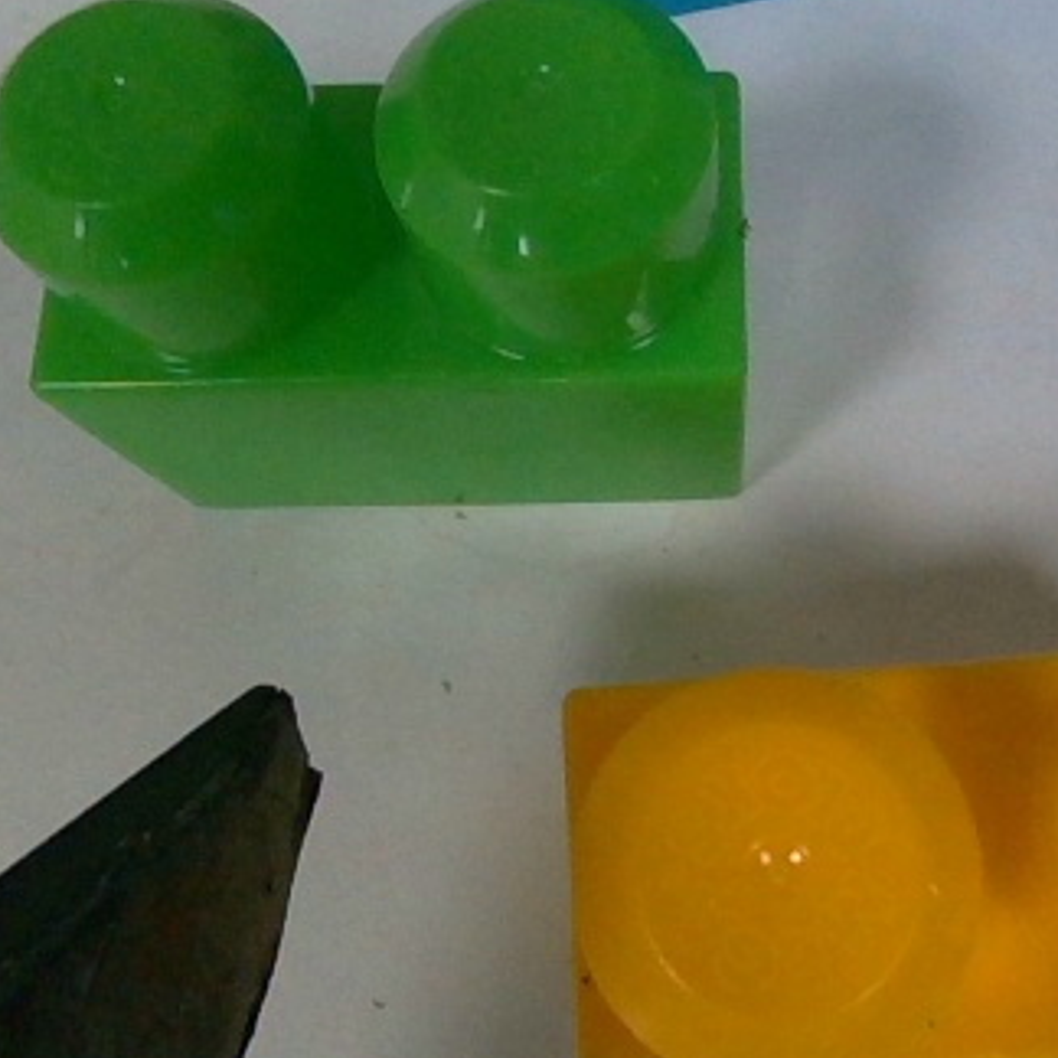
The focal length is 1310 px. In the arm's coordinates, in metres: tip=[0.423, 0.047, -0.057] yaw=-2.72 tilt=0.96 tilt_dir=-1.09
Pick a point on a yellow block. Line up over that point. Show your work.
Yellow block: at (1013, 853)
Where the gripper would land: (828, 734)
Offset right in the image: about 0.012 m
Offset up in the image: about -0.009 m
Image right, in the arm's axes = (cos(yaw), sin(yaw)) = (cos(-2.72), sin(-2.72)) = (-0.912, -0.409)
Image up, in the arm's axes = (-sin(yaw), cos(yaw)) = (0.409, -0.912)
Move = offset right * image right + offset up * image up = 0.012 * (-0.912, -0.409) + (-0.009) * (0.409, -0.912) = (-0.015, 0.003) m
New position = tip + move = (0.423, 0.047) + (-0.015, 0.003) = (0.408, 0.050) m
Length of the move = sqrt((-0.015)^2 + 0.003^2) = 0.015 m
Already lined up (within 0.02 m)? 0.015 < 0.02, so yes
